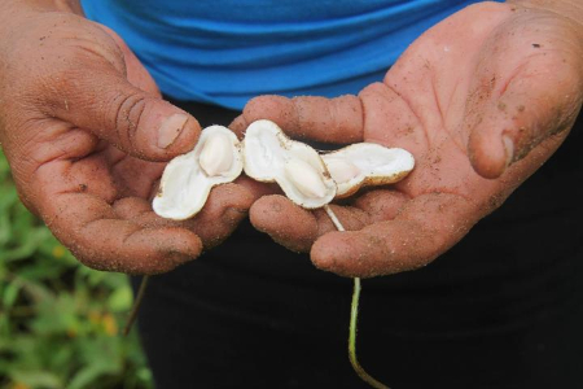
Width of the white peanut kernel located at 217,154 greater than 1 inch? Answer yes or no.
No.
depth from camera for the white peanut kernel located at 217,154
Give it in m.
~0.468 metres.
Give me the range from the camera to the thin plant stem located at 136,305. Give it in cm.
~52.8 centimetres.
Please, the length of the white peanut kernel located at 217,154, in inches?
~0.7 inches.
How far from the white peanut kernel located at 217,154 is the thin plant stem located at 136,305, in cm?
~9.7 centimetres.
